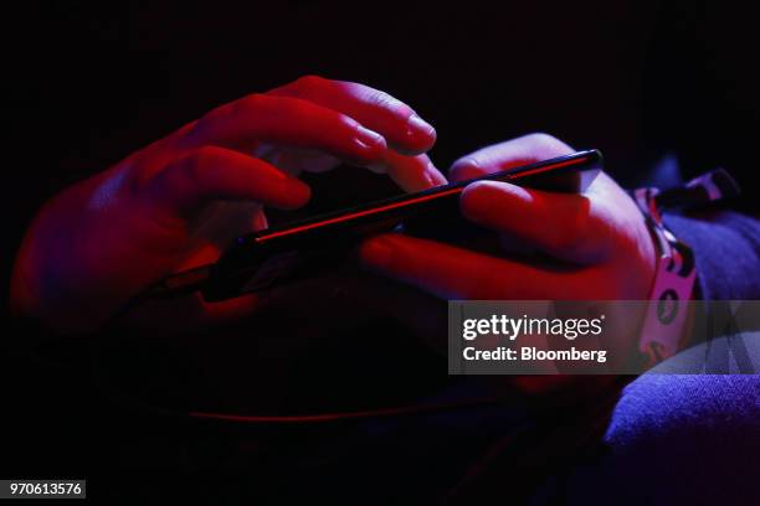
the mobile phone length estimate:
0.152 metres
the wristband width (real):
0.016 metres
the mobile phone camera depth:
0.251 metres
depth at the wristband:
0.338 metres
